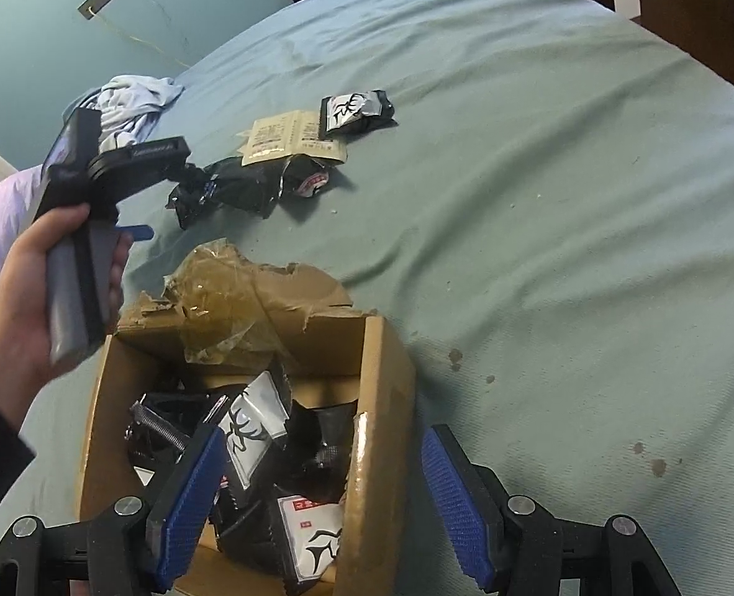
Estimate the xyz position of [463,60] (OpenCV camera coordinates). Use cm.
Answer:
(10.0, -23.2, 31.9)

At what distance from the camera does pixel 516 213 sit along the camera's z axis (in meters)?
0.210

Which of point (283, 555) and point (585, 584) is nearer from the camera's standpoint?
point (585, 584)

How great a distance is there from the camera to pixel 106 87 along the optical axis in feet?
2.126

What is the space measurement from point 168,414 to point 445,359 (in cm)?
14.6

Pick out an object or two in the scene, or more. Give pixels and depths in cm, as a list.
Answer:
- bed (572,222): 19.2 cm
- cardboard box (373,470): 12.8 cm

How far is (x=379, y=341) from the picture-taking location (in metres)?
0.147

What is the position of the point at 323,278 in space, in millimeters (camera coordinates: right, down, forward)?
(-21, -9, 186)

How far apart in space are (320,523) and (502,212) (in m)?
0.192

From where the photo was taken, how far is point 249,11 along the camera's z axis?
1314 mm

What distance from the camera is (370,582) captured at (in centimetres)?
11.8

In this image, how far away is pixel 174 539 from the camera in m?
0.065

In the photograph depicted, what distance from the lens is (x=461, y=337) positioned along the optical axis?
188 millimetres

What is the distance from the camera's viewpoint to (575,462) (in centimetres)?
13.6

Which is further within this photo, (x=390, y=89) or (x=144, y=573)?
(x=390, y=89)

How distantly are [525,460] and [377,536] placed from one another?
0.069m

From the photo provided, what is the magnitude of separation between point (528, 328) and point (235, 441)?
0.148 m

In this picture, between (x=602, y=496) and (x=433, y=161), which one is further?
(x=433, y=161)
